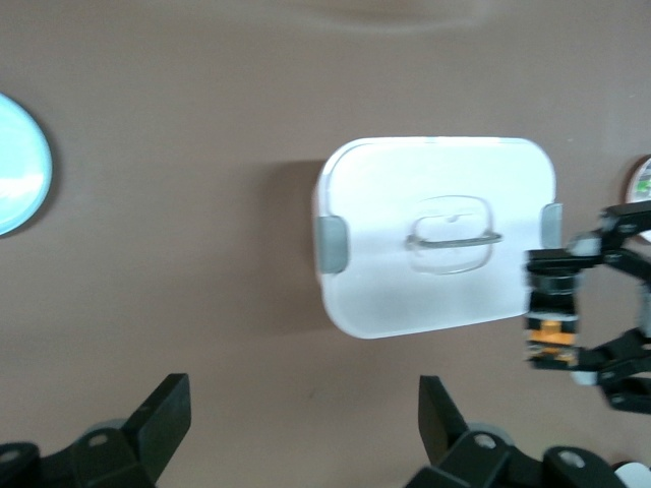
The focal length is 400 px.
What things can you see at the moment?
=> White lidded container, light blue round object, partial round white item, black robotic parts.
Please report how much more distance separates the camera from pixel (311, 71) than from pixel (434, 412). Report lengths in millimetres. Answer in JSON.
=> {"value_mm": 446}
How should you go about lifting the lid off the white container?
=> Release the side clips, then lift by the handle.
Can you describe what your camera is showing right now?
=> I'm looking at a plain brownish-grey surface with a white, rounded rectangular container that has grey side clips and a handle on its lid. A light blue round object is cut off at the left edge, and part of a round white item shows at the right. Black gripper fingers are at the bottom, and another black robotic arm or gripper reaches in from the right.
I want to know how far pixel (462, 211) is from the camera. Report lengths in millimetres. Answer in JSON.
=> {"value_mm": 492}
